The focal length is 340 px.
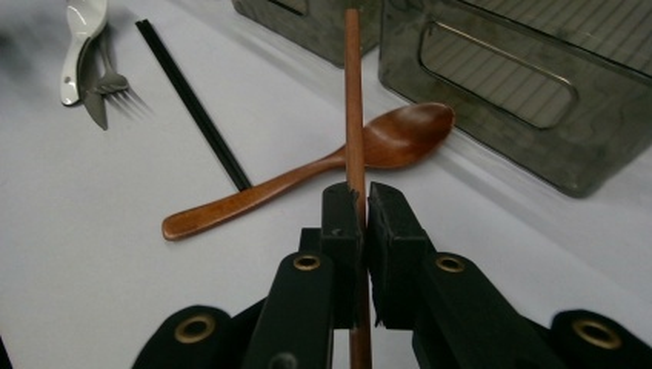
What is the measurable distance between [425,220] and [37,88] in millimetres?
341

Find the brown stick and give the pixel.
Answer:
(352, 93)

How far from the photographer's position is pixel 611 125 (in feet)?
0.47

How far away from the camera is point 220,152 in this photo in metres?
0.22

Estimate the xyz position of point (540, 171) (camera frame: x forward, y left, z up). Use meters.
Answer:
(0.186, -0.120, 0.007)

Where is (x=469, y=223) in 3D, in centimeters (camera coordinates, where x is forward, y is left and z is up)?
(17.9, -7.7, -2.1)

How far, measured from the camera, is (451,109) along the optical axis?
0.20 meters

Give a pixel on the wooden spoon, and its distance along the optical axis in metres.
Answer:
(308, 174), 0.198 metres

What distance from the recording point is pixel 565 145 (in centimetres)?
16.5

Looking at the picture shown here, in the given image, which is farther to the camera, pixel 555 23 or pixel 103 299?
pixel 555 23

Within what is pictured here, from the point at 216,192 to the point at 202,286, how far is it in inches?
2.29

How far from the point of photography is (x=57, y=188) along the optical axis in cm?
22.6

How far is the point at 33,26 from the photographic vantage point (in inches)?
13.74

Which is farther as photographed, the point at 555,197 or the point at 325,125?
the point at 325,125

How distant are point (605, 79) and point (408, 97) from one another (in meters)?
0.11

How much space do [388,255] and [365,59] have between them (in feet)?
0.72

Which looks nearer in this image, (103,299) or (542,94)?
(542,94)

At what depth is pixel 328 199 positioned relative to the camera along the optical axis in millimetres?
91

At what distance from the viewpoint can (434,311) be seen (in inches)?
2.41
